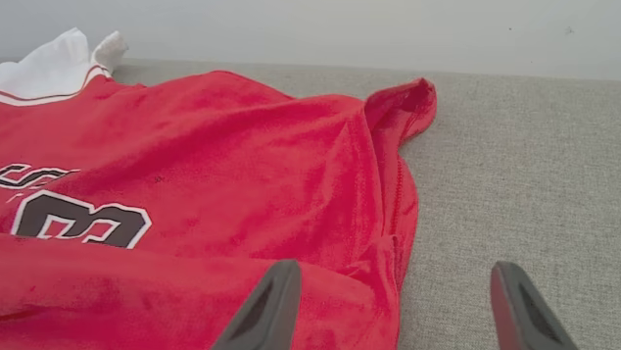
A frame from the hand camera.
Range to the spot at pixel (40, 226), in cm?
31.1
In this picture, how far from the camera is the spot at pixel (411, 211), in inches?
10.6
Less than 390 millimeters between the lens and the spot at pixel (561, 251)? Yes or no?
Yes.
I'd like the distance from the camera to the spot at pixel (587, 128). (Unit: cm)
30.6
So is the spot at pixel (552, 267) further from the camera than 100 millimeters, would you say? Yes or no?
Yes.
